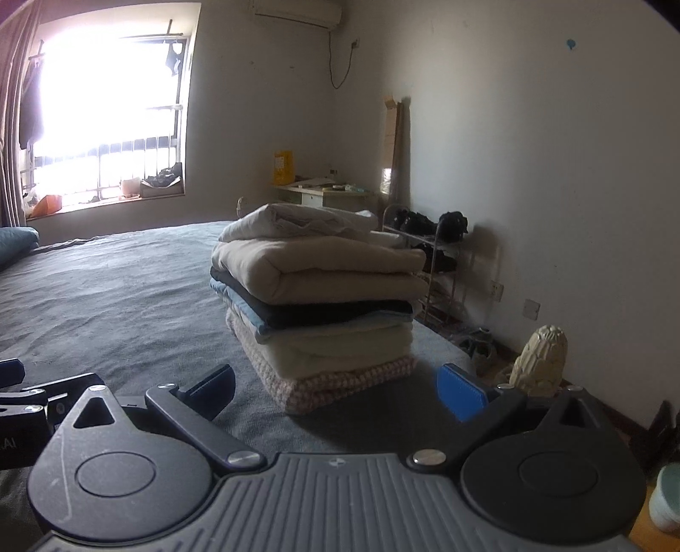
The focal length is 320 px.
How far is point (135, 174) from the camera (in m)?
2.331
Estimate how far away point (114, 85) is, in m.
1.842
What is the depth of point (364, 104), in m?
2.019
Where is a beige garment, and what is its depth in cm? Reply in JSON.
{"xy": [319, 269], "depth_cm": 35.1}
